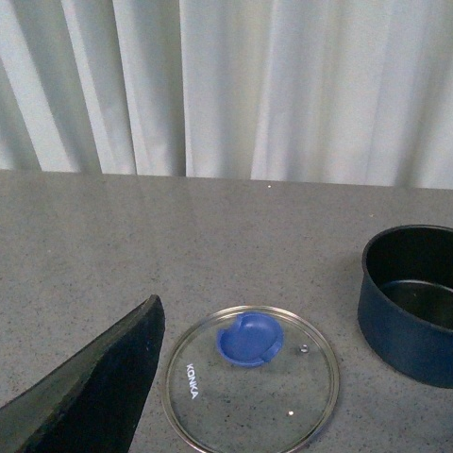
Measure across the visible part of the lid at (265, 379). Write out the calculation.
Real size ≈ 16.2 cm
Opposite edges: (164, 379), (339, 379)
Size in the image = 339 - 164 = 175 px
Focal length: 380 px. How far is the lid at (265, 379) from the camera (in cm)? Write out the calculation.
Depth = focal length * real size / size in the image = 380 * 16.2 / 175 = 35.2 cm
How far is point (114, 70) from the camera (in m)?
0.66
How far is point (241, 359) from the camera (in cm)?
32.0
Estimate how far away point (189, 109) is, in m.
0.67
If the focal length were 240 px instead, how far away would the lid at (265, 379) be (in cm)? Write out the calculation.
Depth = focal length * real size / size in the image = 240 * 16.2 / 175 = 22.2 cm
